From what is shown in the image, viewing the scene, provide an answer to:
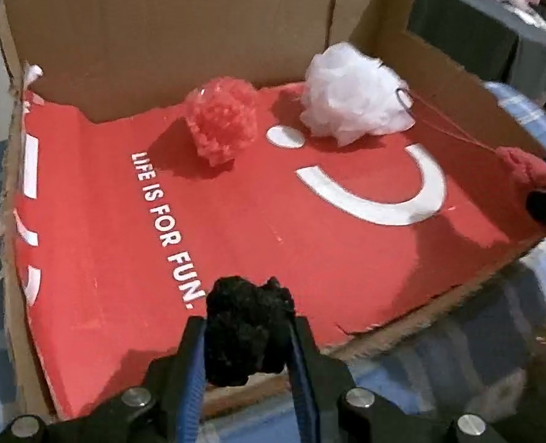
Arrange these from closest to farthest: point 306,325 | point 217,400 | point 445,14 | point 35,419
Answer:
point 35,419, point 306,325, point 217,400, point 445,14

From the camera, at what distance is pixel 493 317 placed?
0.709ft

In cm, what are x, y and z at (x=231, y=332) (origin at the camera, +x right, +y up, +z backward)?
(-1.2, -3.3, -10.8)

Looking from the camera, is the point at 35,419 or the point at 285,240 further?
the point at 285,240

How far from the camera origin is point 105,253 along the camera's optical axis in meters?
0.205

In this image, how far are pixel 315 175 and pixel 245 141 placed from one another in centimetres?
6.0

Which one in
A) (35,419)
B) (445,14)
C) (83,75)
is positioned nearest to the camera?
(35,419)

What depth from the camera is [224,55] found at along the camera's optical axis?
1.022 ft

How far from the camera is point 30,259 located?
164 mm

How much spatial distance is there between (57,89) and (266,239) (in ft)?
0.685

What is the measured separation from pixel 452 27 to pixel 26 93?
1.072 m

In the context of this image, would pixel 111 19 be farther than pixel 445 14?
No

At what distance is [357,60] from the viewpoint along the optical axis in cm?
28.7

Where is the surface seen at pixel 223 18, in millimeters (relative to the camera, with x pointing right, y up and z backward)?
(-39, 173, -283)

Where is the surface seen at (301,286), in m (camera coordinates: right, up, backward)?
(0.017, -0.038, -0.216)

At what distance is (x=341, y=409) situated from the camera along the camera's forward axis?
7.5 cm

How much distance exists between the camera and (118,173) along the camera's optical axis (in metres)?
0.260

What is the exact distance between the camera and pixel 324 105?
0.286m

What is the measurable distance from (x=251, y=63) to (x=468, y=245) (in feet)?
0.809

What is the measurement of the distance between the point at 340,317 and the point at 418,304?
53 mm

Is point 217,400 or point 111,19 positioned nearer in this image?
point 217,400

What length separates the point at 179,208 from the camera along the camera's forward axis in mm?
246

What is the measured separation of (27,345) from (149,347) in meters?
0.071
